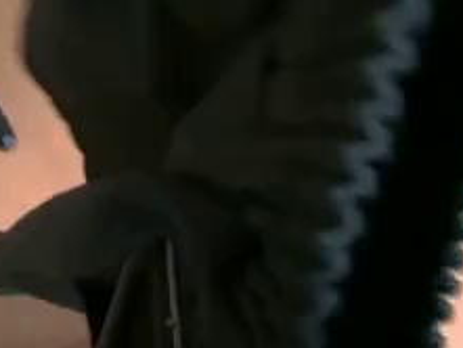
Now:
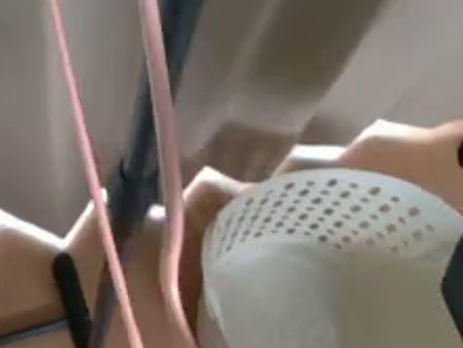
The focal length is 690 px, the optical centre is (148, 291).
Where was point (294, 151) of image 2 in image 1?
out of view
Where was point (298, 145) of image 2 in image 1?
out of view
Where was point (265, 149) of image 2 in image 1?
out of view
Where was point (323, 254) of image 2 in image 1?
out of view
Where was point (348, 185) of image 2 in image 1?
out of view
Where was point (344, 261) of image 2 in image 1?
out of view
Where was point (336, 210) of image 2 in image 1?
out of view
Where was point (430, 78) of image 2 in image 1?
out of view
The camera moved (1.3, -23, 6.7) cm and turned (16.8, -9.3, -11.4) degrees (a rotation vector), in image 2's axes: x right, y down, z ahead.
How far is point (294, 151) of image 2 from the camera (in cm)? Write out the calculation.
Same point in image 1: out of view, so can't triangulate
Estimated depth ≈ 125.9 cm
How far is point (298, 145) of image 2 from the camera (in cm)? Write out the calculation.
Same point in image 1: out of view, so can't triangulate
Estimated depth ≈ 125.9 cm
